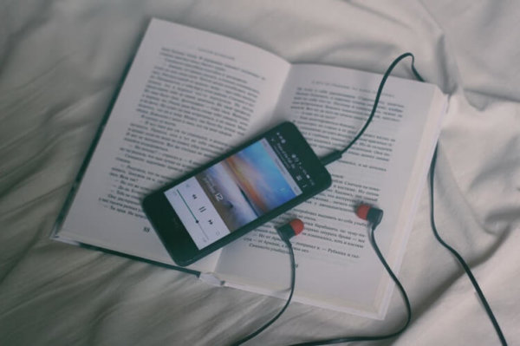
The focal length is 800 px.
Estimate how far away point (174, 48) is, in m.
0.68
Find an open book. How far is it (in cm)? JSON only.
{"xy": [236, 106], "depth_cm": 65.1}
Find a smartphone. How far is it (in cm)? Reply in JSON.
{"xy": [236, 193], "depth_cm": 61.6}
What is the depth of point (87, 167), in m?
0.63
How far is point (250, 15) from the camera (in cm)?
70.8
